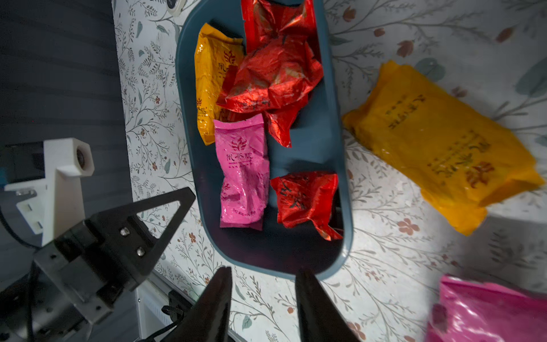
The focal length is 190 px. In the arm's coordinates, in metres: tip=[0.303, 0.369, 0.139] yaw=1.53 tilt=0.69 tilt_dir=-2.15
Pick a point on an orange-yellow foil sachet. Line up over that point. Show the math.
Orange-yellow foil sachet: pixel (438, 141)
Going straight down, the gripper lands at: (324, 220)
Gap right in the image ≈ 0.068 m
Gap up in the image ≈ 0.063 m
Image right, in the arm's axes = (cos(yaw), sin(yaw)) = (cos(1.53), sin(1.53)) = (0.041, 0.999)
Image up, in the arm's axes = (-sin(yaw), cos(yaw)) = (-0.999, 0.041)
Move = gap right × image right + gap up × image up = 0.068 × (0.041, 0.999) + 0.063 × (-0.999, 0.041) = (-0.060, 0.071) m
New position = tip + move = (0.303, 0.369) + (-0.060, 0.071) = (0.243, 0.440) m
Distance to move = √((-0.060)² + 0.071²) = 0.093 m
Lined up to begin with (within 0.02 m)? 0.093 ≥ 0.02, so no
